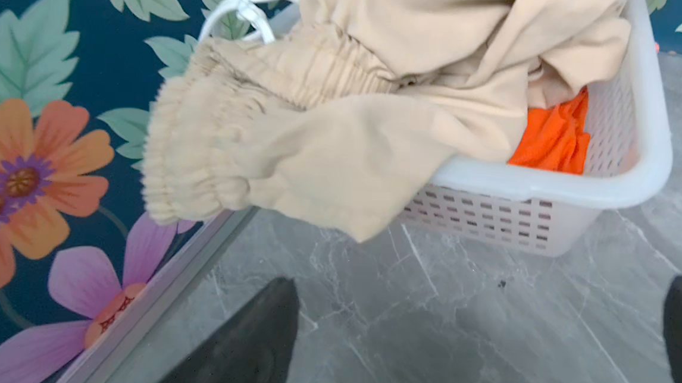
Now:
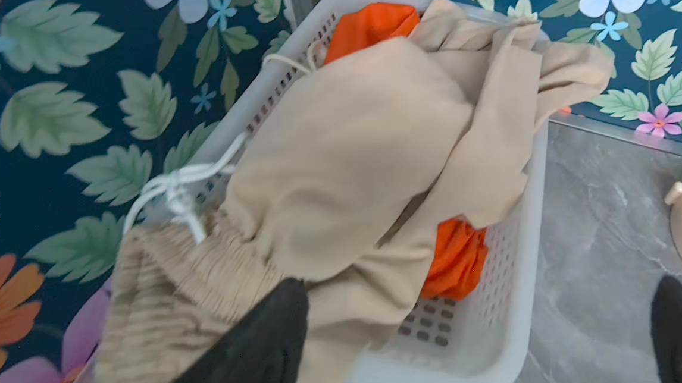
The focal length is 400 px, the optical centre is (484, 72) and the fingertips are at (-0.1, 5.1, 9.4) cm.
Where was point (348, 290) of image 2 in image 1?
[433, 114]
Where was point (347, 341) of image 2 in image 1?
[437, 146]
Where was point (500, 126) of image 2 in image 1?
out of view
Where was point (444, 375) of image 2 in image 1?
[566, 177]
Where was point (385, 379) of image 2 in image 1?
[488, 178]
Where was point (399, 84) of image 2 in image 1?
out of view
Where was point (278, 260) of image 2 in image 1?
[354, 30]
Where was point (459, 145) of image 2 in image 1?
out of view
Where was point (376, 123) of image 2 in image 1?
out of view
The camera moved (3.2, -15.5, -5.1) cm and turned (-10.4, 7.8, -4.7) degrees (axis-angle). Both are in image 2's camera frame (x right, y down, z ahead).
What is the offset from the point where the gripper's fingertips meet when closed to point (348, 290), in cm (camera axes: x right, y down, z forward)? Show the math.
Same point in image 1: (433, 114)
Lens distortion: small
Without the rotation = (433, 114) rotated by (10.4, -7.8, 4.7) degrees = (376, 35)
Shift in y = 35 - 290 = -255 px
Pixels from centre = 35 - 72 = -37 px
Depth = (focal length × move down - pixels from centre × move ahead) / shift = (400 × (-15.5) - (-37) × (-5.1)) / (-255) = (-6200 - 188.7) / (-255) = -6388.7 / (-255) = 25.1 cm
Right of the camera ≈ -8.5 cm
Down from the camera ≈ 12.8 cm
Offset = (right, down, depth) - fingertips = (-8.5, 12.8, 25.1) - (-0.1, 5.1, 9.4) = (-8.4, 7.7, 15.7) cm
Is that point where the fingertips would close? no
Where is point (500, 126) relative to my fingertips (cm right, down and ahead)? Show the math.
Same point in image 1: out of view, so can't triangulate
Depth by eye ≈ 29.6 cm
Right of the camera ≈ 1.2 cm
Down from the camera ≈ 3.8 cm
Offset = (right, down, depth) - fingertips = (1.2, 3.8, 29.6) - (-0.1, 5.1, 9.4) = (1.3, -1.3, 20.2) cm
Is that point where the fingertips would close? no
